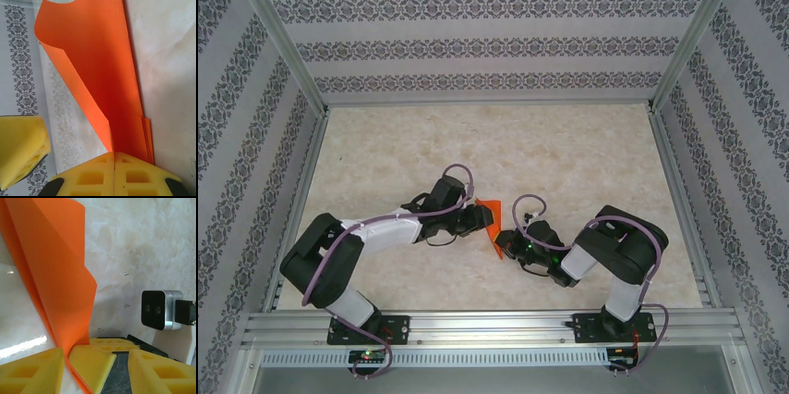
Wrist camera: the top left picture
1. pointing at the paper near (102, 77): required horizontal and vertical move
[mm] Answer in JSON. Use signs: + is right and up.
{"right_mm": -8, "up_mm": 42}
